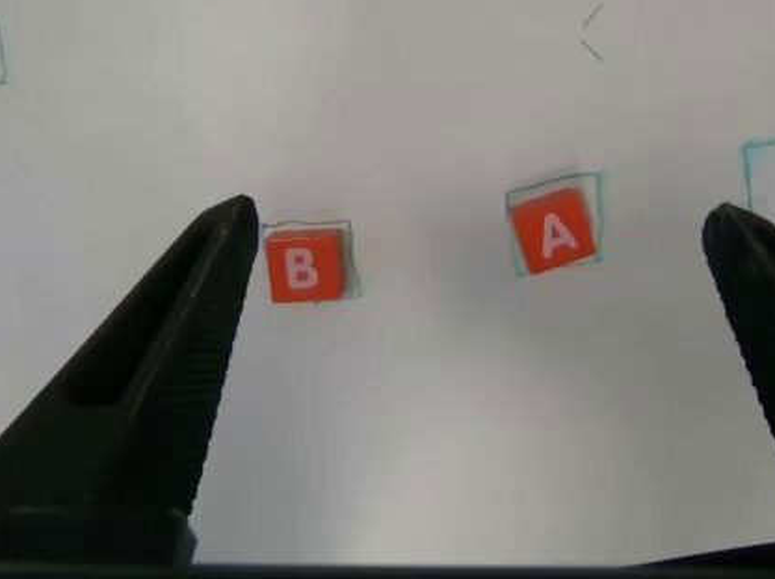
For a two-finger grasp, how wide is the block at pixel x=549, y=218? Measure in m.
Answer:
0.031
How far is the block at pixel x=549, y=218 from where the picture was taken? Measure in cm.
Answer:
25.3
